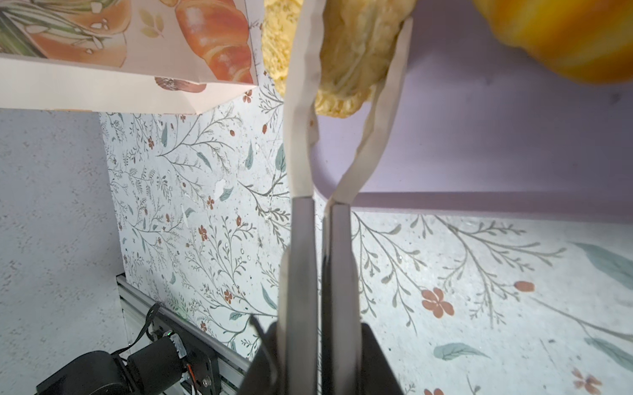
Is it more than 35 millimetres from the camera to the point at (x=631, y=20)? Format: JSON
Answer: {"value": true}
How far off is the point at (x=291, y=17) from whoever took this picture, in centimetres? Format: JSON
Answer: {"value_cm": 10.8}
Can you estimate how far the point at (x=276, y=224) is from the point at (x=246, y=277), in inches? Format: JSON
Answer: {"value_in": 3.3}
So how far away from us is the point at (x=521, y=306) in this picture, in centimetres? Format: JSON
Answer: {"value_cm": 14.7}
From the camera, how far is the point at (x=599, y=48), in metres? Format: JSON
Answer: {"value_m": 0.087}
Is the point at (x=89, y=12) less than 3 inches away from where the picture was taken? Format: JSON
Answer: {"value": false}
